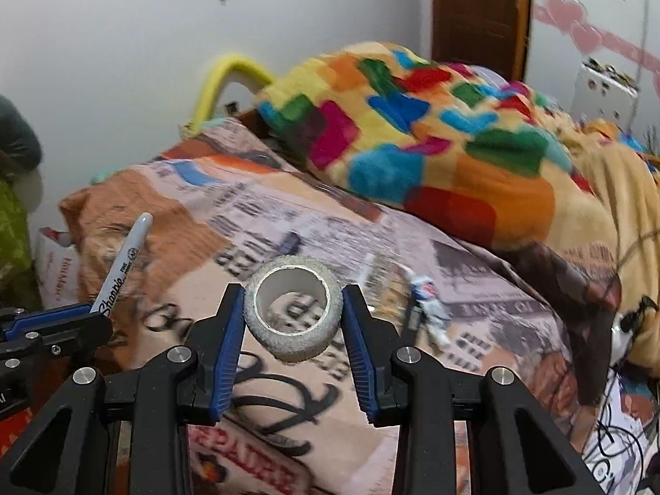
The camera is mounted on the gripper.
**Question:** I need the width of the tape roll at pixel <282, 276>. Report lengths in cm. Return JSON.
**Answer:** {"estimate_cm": 3.8}

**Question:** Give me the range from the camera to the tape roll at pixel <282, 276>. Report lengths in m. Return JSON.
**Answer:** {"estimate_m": 0.122}

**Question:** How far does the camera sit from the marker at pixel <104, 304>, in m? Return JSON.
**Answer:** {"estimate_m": 0.153}

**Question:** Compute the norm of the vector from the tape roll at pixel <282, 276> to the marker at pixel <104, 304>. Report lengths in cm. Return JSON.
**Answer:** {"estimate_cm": 10.8}

